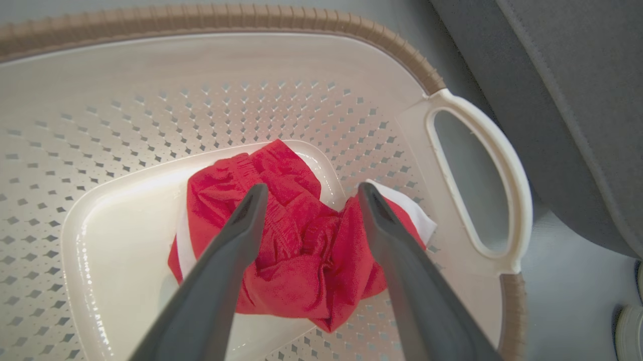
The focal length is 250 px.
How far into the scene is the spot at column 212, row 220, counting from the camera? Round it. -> Approximately 0.18 meters.
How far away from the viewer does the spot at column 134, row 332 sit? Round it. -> Approximately 0.20 meters.
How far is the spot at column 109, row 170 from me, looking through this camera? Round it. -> Approximately 0.19 meters.
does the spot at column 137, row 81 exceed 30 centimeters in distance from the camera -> No.
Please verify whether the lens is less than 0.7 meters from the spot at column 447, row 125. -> Yes.
